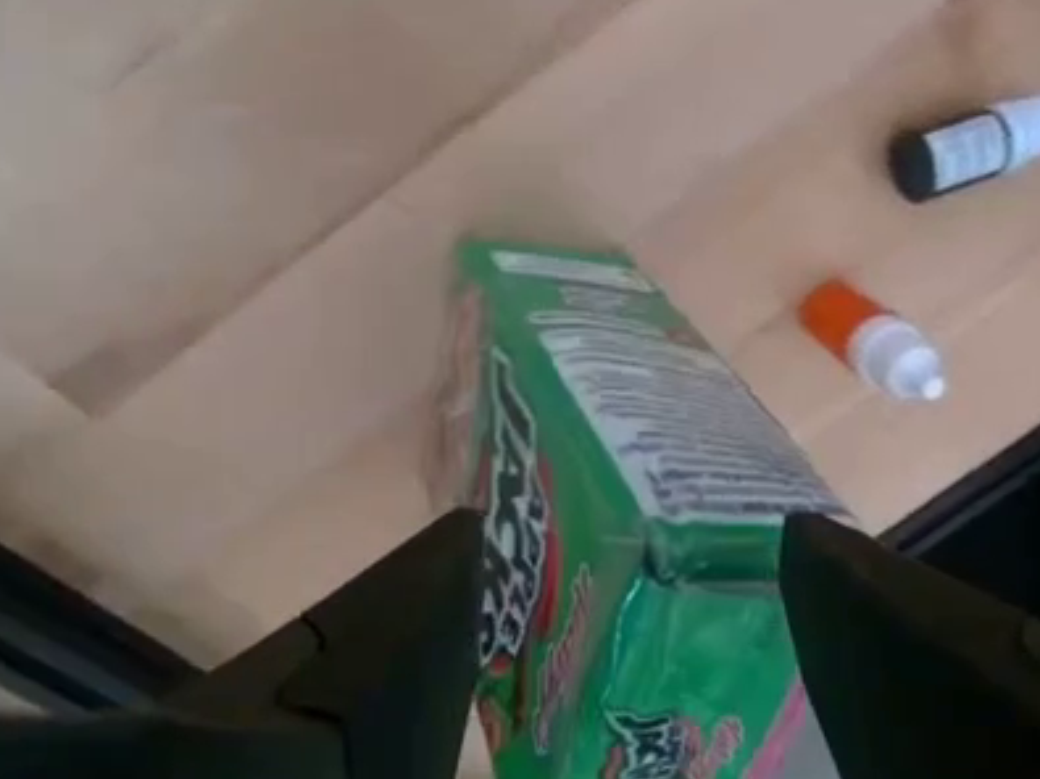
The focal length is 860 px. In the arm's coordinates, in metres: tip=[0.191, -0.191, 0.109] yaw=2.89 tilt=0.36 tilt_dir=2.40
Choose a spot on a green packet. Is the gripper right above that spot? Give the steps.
Green packet: at (620, 490)
Going straight down, the gripper lands at: (623, 532)
Error right in the picture: about 0.001 m
Error up in the picture: about 0.002 m
Picture right, in the arm's axes = (cos(yaw), sin(yaw)) = (cos(2.89), sin(2.89)) = (-0.969, 0.249)
Picture up, in the arm's axes = (-sin(yaw), cos(yaw)) = (-0.249, -0.969)
Move = error right * picture right + error up * picture up = 0.001 * (-0.969, 0.249) + 0.002 * (-0.249, -0.969) = (-0.001, -0.002) m
Target = tip + move = (0.191, -0.191) + (-0.001, -0.002) = (0.190, -0.193) m
Distance to move = sqrt((-0.001)^2 + (-0.002)^2) = 0.002 m
Lined up (within 0.02 m)? 0.002 < 0.02, so yes
